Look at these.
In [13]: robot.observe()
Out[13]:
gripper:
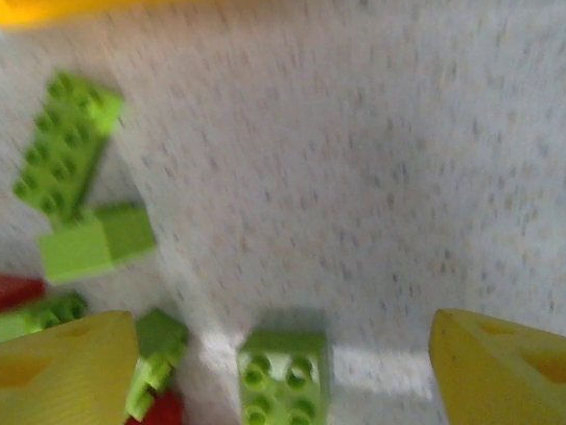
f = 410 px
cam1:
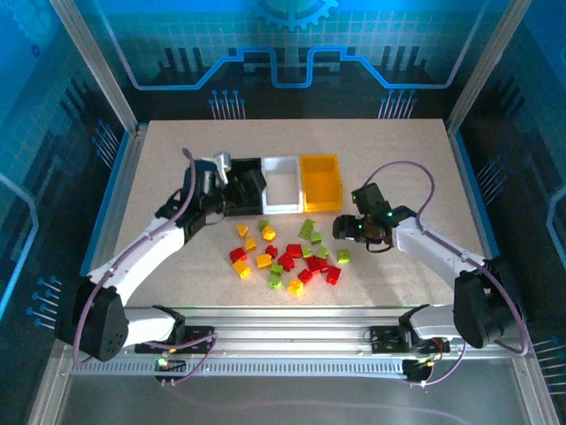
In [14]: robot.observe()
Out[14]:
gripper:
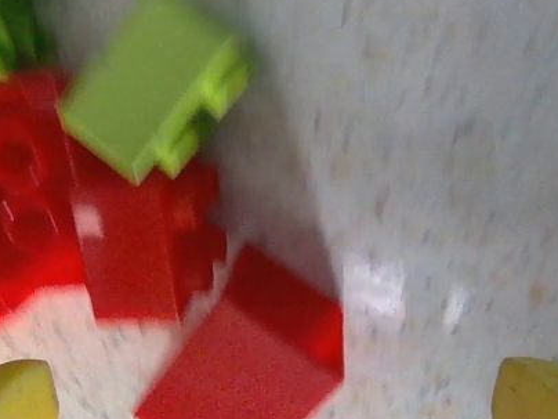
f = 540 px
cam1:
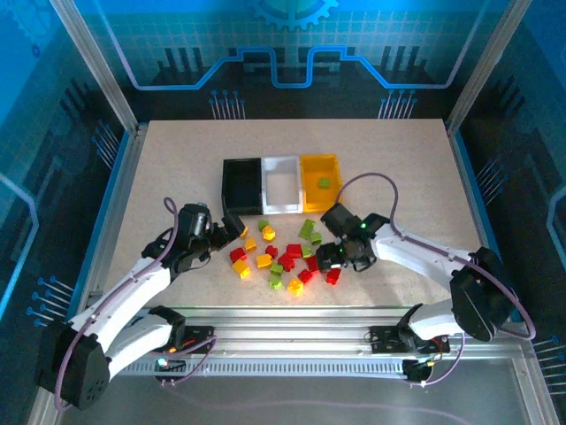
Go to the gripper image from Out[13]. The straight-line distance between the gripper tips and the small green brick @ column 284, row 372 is 7 centimetres.
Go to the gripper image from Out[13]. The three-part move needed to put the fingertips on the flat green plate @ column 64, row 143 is 9 centimetres to the left, 1 centimetre up and 9 centimetres forward.
